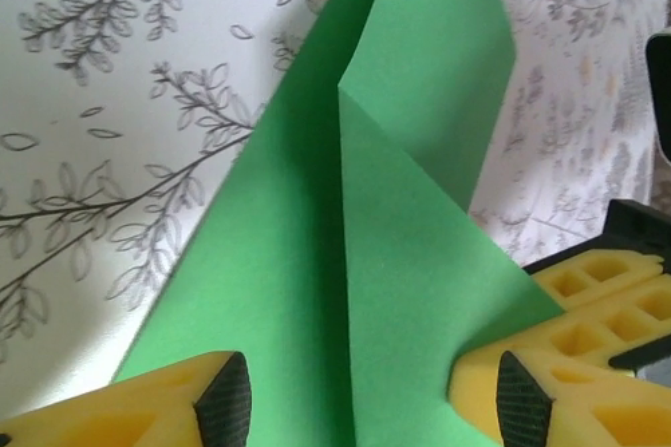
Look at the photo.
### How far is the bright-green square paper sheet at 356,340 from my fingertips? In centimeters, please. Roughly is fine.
Roughly 3cm

